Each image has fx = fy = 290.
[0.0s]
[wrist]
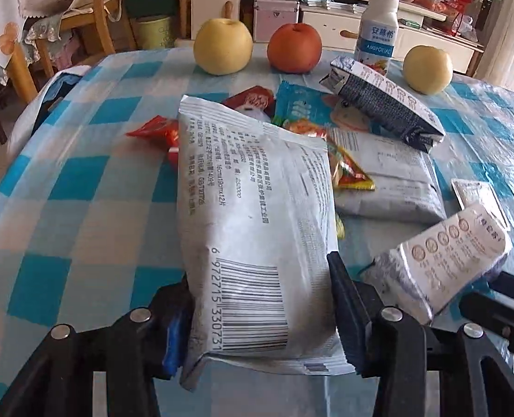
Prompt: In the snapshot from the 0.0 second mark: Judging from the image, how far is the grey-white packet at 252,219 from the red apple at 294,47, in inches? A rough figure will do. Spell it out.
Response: twelve inches

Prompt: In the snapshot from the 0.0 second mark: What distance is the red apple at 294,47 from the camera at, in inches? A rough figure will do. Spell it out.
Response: thirteen inches

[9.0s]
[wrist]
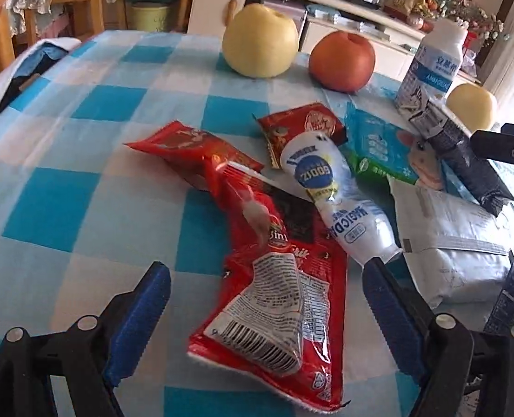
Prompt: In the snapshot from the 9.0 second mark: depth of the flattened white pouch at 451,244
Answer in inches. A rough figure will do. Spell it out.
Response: six inches

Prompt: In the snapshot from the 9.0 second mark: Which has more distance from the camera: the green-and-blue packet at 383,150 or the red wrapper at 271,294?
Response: the green-and-blue packet

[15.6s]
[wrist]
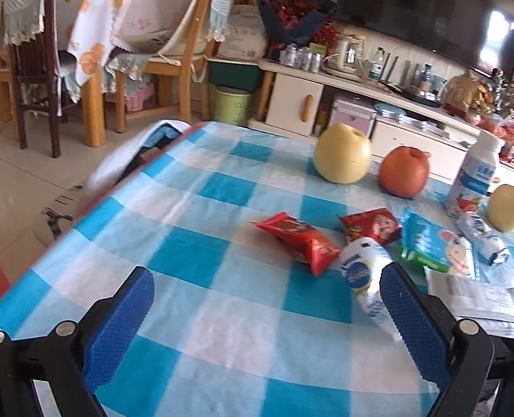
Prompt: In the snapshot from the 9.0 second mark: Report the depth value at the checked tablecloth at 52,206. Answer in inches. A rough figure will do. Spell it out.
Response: five inches

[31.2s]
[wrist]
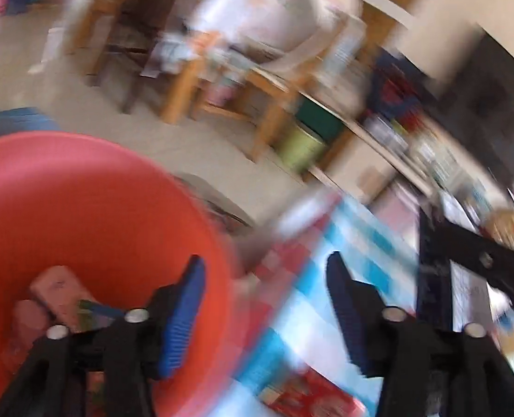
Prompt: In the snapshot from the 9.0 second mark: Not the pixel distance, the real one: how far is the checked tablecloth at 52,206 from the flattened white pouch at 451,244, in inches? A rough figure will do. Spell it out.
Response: ten inches

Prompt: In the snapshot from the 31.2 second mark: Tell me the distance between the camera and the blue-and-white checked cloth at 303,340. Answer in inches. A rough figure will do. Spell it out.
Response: nine inches

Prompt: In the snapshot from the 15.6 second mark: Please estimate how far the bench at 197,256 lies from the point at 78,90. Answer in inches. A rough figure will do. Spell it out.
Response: fifty-one inches

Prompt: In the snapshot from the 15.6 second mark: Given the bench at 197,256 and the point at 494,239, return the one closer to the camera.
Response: the bench at 197,256

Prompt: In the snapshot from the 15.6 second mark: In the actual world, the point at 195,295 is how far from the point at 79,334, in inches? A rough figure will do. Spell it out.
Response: six inches

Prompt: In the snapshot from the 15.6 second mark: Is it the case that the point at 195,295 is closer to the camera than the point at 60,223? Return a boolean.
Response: true

